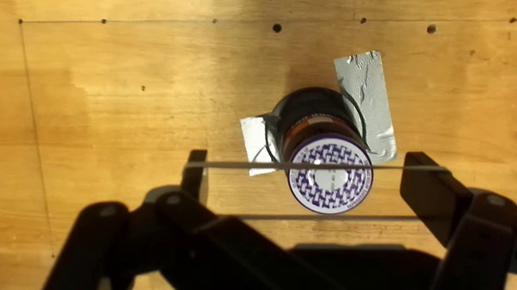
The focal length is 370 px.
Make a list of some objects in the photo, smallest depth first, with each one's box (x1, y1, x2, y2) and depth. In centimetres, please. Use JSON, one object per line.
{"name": "silver duct tape strip", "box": [334, 51, 397, 164], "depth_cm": 40.6}
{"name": "silver duct tape strip", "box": [184, 162, 448, 173], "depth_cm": 41.8}
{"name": "silver duct tape strip", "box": [240, 117, 280, 176], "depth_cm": 43.0}

